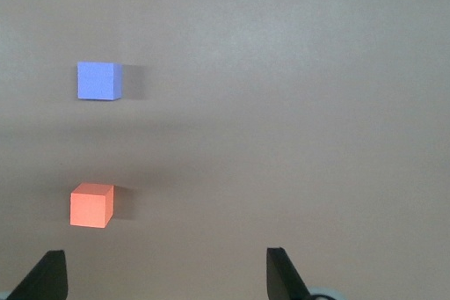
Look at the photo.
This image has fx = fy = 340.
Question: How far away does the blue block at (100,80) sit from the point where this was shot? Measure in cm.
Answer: 55.2cm.

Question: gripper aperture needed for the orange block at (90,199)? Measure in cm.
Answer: 7.5cm.

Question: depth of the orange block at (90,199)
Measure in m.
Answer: 0.590m.

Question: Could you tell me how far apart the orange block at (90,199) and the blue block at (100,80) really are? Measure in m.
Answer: 0.206m.

